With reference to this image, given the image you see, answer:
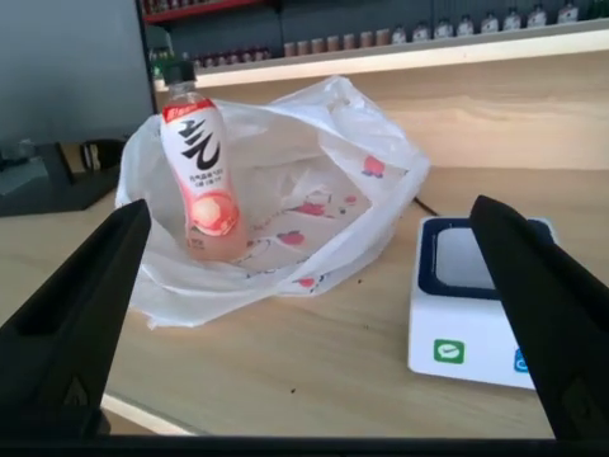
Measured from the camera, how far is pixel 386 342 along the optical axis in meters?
0.323

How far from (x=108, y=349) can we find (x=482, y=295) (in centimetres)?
23.6

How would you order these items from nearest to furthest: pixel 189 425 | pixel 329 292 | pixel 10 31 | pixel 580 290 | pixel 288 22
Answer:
pixel 580 290, pixel 189 425, pixel 329 292, pixel 10 31, pixel 288 22

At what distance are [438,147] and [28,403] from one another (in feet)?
2.040

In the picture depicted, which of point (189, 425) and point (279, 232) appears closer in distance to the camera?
point (189, 425)

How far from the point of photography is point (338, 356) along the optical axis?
0.317 m

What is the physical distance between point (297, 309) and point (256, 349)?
55 mm

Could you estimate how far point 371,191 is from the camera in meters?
0.485

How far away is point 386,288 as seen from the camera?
0.378m

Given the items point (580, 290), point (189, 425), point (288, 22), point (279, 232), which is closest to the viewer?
point (580, 290)

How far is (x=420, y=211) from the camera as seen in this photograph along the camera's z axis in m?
0.509

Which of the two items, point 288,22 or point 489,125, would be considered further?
point 288,22

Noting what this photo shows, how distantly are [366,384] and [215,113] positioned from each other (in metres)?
0.277

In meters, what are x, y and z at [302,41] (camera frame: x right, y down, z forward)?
(-0.011, -0.908, 2.013)

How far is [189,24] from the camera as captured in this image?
2.150 metres

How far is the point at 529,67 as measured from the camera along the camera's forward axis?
51.7 cm

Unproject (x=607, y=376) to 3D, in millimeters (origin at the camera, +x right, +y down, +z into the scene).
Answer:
(52, 26, 74)

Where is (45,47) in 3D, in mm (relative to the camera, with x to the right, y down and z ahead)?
(-436, -304, 672)

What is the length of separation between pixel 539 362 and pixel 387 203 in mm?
298

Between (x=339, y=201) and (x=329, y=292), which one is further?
(x=339, y=201)

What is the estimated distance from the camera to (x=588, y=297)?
0.280 ft

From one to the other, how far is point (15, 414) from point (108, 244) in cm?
4.3

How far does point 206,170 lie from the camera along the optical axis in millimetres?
407
